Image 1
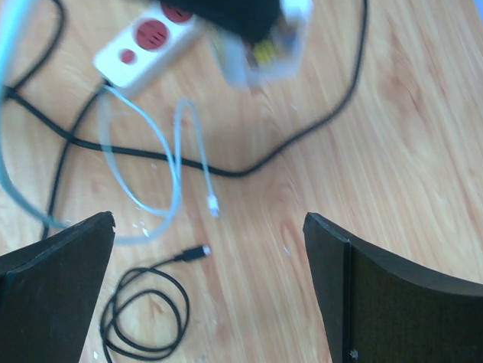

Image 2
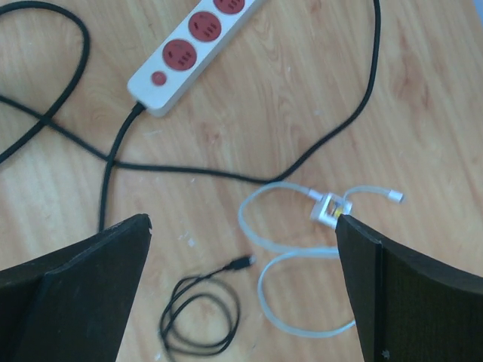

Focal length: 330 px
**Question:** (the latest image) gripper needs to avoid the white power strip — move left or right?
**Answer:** right

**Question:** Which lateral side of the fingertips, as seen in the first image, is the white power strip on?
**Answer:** left

